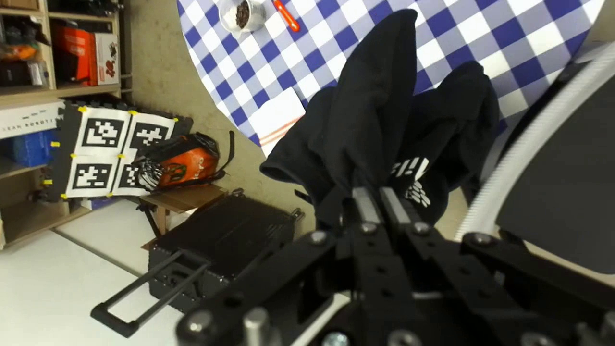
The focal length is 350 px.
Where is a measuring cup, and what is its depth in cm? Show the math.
Pixel: (233, 28)
Endpoints: (220, 19), (265, 19)
Size in the image = 265 - 220 = 45 px
Physical size ≈ 10.5 cm
Distance = focal length * physical size / size in the image = 350 * 10.5 / 45 = 81.7 cm
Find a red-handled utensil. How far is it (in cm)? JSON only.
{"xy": [293, 24], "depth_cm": 79.1}
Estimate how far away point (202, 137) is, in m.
1.909
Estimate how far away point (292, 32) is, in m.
0.807
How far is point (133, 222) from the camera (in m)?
2.023
